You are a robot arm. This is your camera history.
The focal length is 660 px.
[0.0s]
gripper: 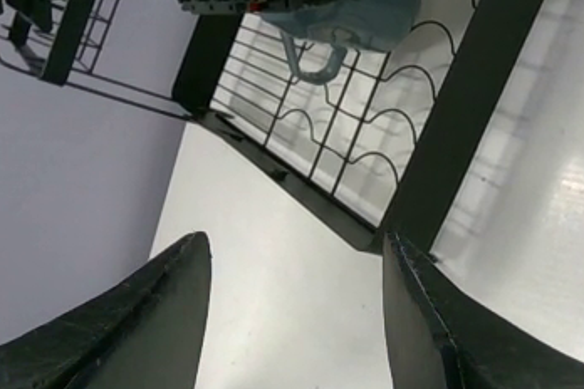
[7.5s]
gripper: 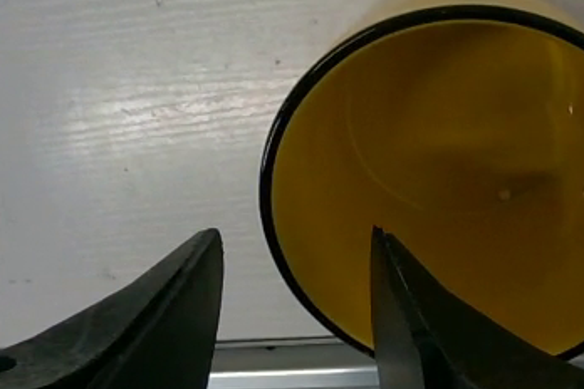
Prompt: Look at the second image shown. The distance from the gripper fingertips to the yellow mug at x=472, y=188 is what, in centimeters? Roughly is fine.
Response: 9

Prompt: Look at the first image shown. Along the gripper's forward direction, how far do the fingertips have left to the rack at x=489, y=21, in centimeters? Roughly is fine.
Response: 24

